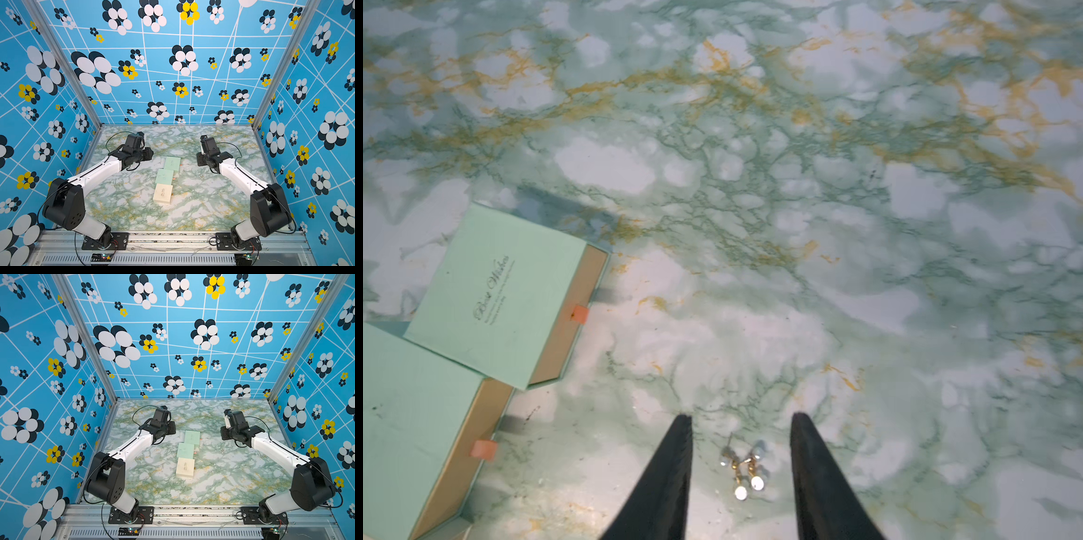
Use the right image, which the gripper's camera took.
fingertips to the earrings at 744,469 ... 13.6 centimeters
